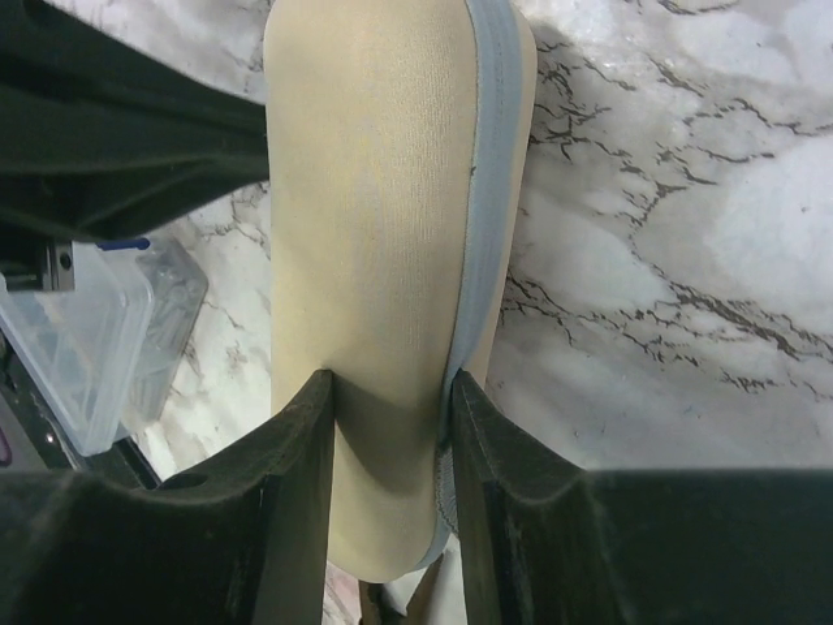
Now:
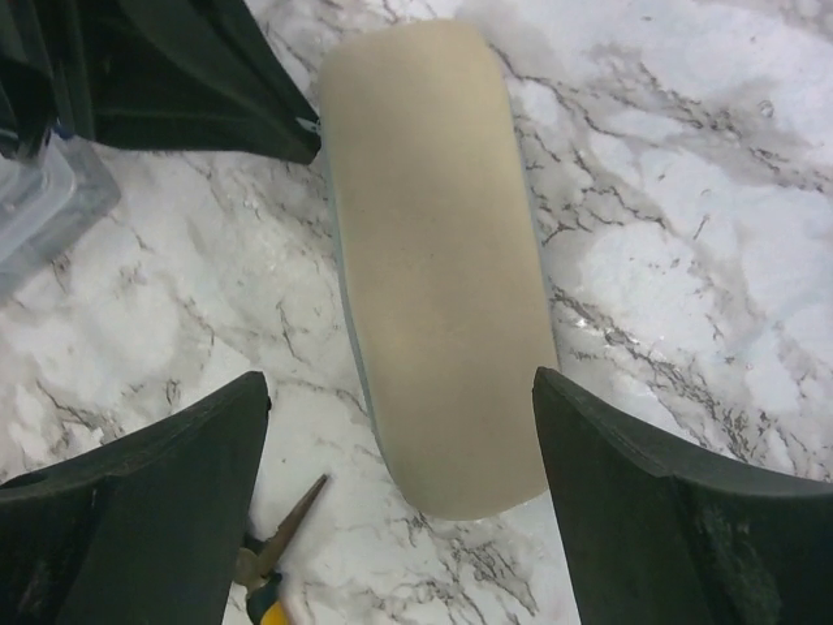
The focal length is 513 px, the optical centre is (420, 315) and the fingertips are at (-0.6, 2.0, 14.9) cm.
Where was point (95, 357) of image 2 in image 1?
[232, 433]
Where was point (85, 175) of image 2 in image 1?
[172, 273]
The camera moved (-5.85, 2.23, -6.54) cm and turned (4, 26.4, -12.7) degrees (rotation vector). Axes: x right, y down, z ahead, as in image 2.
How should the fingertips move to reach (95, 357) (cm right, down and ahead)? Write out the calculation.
Match in image 1: (232, 433)
Lens distortion: small
With the camera's turn undone = (232, 433) rotated by (-4, -26.4, 12.7) degrees = (-169, 429)
Shift in x = -169 - 95 = -264 px
Pixels from centre = -169 - 420 = -589 px
Depth = (focal length * move right - pixels from centre * move ahead) / shift = (513 * (-5.85) - (-589) * (-6.54)) / (-264) = (-3001.05 - 3852.06) / (-264) = -6853.11 / (-264) = 26.0 cm
Right of the camera: about -16.7 cm
Down from the camera: about 2.2 cm
Offset = (right, down, depth) - fingertips = (-16.7, 2.2, 26.0) - (-0.6, 2.0, 14.9) = (-16.1, 0.2, 11.1) cm
Between the fingers? no
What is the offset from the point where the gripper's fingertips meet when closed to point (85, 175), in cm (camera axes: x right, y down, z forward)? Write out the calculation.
Match in image 1: (172, 273)
Lens distortion: small
With the camera's turn undone = (172, 273) rotated by (-4, -26.4, 12.7) degrees = (-211, 187)
Shift in x = -211 - 85 = -296 px
Pixels from centre = -211 - 420 = -631 px
Depth = (focal length * move right - pixels from centre * move ahead) / shift = (513 * (-5.85) - (-631) * (-6.54)) / (-296) = (-3001.05 - 4126.74) / (-296) = -7127.79 / (-296) = 24.1 cm
Right of the camera: about -16.0 cm
Down from the camera: about -6.7 cm
Offset = (right, down, depth) - fingertips = (-16.0, -6.7, 24.1) - (-0.6, 2.0, 14.9) = (-15.4, -8.7, 9.2) cm
Between the fingers? no
